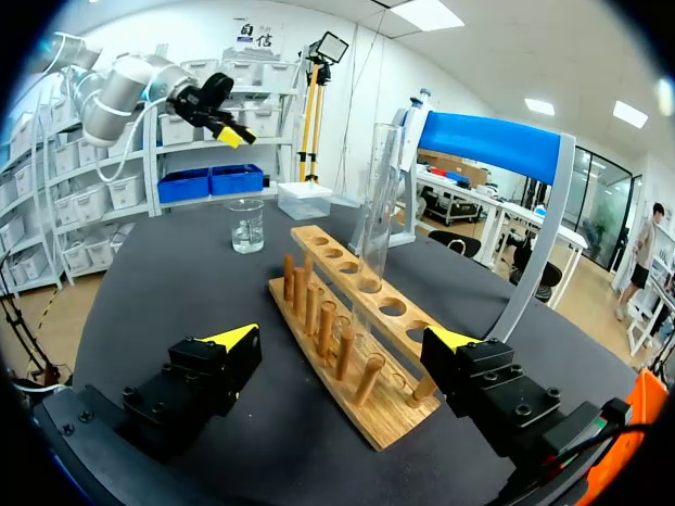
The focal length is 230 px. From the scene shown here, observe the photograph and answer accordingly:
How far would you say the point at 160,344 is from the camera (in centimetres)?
18.5

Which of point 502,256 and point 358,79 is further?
point 502,256

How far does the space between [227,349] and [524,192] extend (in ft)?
20.362

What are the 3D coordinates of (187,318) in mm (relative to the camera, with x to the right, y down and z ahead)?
(-185, 81, 230)

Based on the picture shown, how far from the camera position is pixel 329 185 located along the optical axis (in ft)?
8.667

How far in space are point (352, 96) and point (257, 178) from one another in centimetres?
162.4

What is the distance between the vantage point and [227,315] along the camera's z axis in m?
0.249

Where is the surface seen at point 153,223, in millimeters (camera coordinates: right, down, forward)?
(-495, -77, 464)

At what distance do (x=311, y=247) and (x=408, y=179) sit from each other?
0.899 ft

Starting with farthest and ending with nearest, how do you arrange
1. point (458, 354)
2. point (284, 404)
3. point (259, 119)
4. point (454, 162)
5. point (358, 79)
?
point (454, 162) → point (358, 79) → point (259, 119) → point (284, 404) → point (458, 354)

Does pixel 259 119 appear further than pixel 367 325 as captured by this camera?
Yes

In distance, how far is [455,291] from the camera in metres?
0.332

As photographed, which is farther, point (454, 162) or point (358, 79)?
point (454, 162)

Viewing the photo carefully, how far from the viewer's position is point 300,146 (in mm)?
1743

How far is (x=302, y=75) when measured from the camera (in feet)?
4.743

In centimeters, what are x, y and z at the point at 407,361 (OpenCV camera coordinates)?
(7.4, 11.5, 21.6)

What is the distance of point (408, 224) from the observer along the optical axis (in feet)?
1.548

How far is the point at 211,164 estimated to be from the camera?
1.863 m

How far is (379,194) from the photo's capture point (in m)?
0.149

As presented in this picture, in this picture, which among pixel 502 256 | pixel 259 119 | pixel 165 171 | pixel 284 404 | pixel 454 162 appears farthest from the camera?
pixel 454 162

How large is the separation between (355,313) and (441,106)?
163.35 inches

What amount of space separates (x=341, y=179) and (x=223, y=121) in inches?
95.08

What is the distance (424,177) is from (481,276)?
1721 mm
